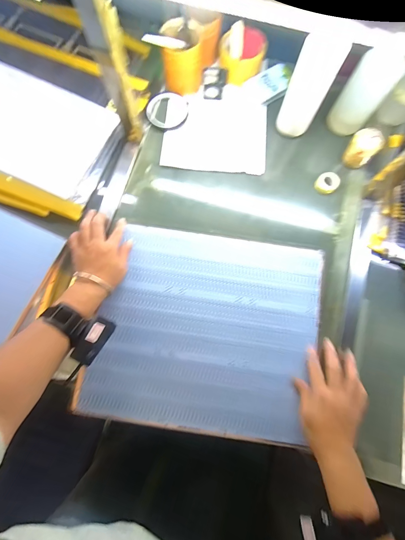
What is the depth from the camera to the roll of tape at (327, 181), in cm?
54.8
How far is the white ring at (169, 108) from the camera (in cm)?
58.6
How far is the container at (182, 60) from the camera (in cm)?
55.7
